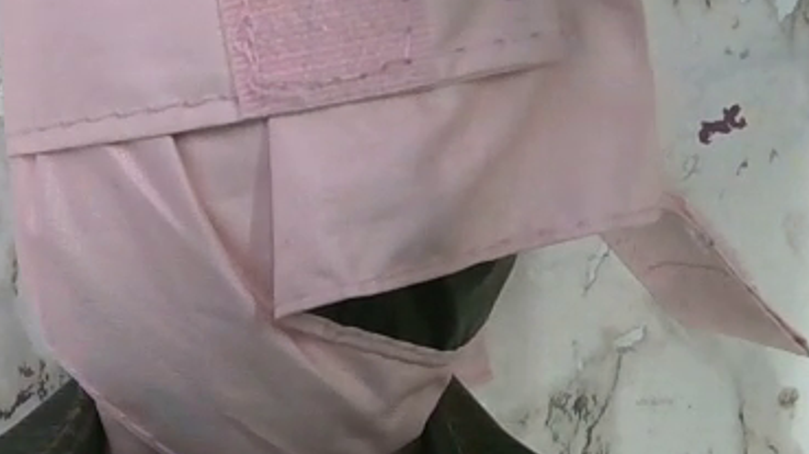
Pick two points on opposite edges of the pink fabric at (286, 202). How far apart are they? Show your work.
True span ≈ 6.7 cm
Opposite edges: (20, 259), (653, 125)
Apparent span = √((653 − 20)² + (259 − 125)²) = 647 px
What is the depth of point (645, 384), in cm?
17.1
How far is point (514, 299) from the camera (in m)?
0.164
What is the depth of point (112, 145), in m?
0.092
